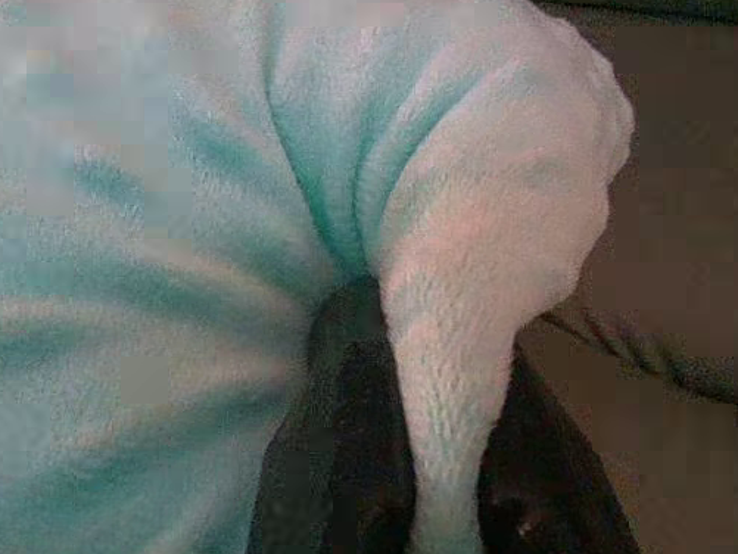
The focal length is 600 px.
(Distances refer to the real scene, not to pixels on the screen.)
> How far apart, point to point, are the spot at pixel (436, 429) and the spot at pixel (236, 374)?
About 36 mm.
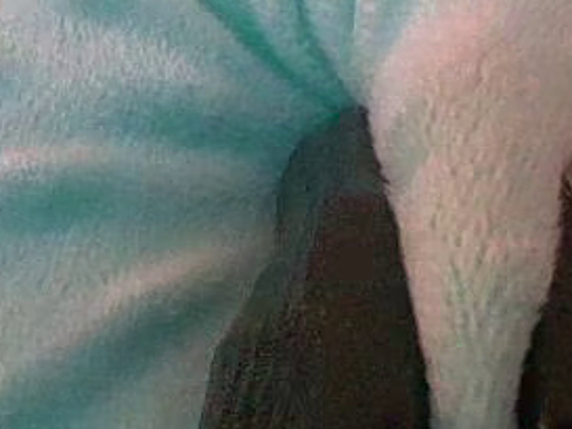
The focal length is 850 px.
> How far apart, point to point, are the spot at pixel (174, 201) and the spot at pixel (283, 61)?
About 22 mm.
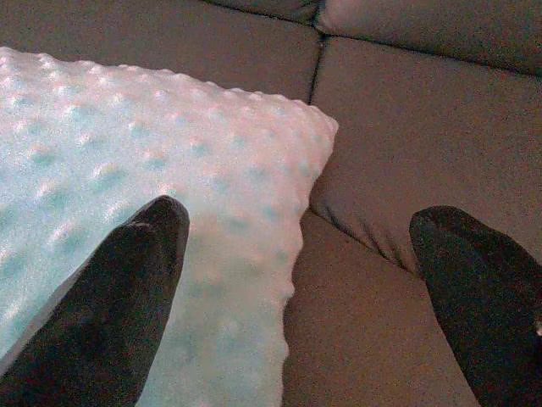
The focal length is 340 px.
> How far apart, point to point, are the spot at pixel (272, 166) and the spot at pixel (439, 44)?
About 354 mm.
